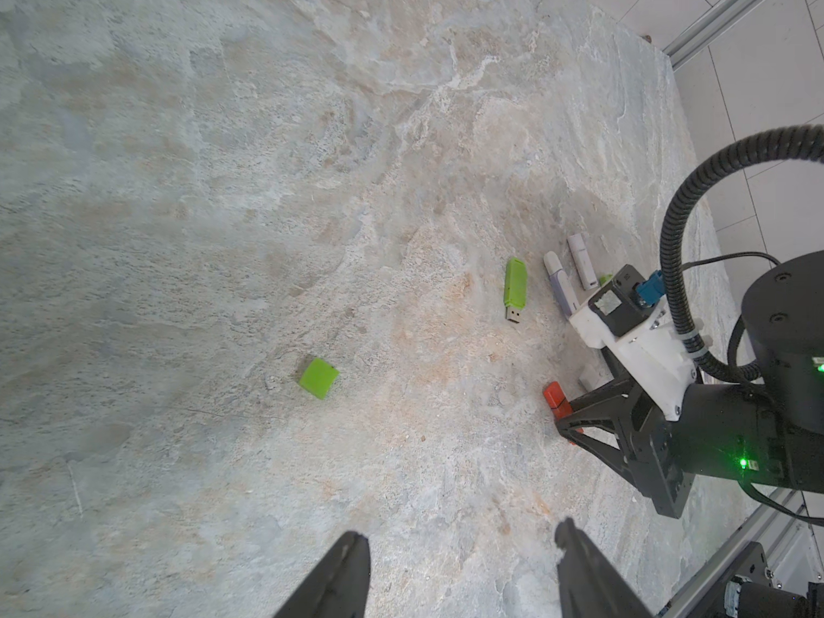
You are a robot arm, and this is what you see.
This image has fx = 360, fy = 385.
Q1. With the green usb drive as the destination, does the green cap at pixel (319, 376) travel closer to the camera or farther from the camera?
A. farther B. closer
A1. A.

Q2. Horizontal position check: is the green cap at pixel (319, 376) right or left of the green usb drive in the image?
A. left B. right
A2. A.

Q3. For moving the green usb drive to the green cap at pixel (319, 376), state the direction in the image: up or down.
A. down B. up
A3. A.

